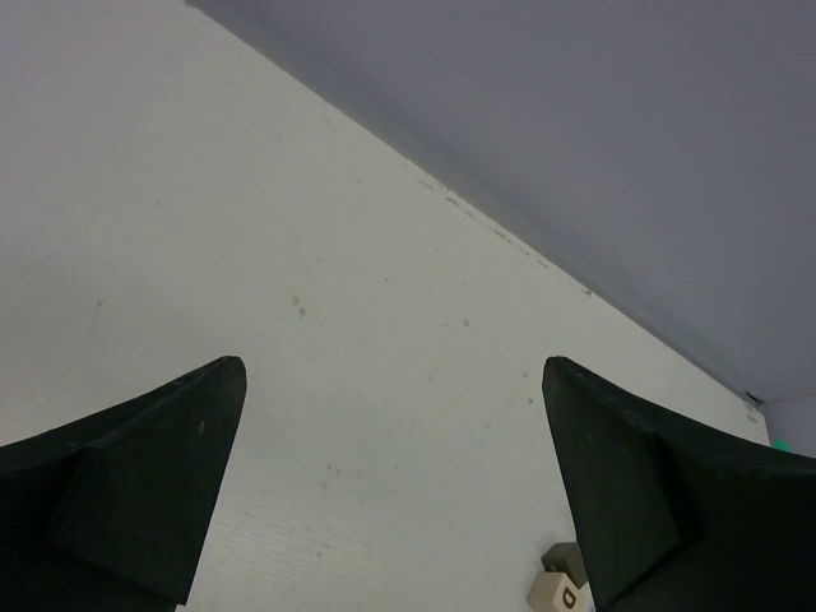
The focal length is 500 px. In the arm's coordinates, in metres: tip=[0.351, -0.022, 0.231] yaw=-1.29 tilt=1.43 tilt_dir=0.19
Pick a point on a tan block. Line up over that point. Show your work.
Tan block: pixel (553, 593)
Spot straight below the gripper: (201, 512)
Gap right in the image ≈ 0.290 m
Gap up in the image ≈ -0.040 m
Image right, in the arm's axes = (cos(yaw), sin(yaw)) = (cos(-1.29), sin(-1.29)) = (0.277, -0.961)
Image up, in the arm's axes = (-sin(yaw), cos(yaw)) = (0.961, 0.277)
Move = gap right × image right + gap up × image up = 0.290 × (0.277, -0.961) + (-0.040) × (0.961, 0.277) = (0.042, -0.290) m
Goal = tip + move = (0.351, -0.022) + (0.042, -0.290) = (0.393, -0.312) m
Length of the move = √(0.042² + (-0.290)²) = 0.293 m
Already lined up (within 0.02 m)? 0.293 ≥ 0.02, so no
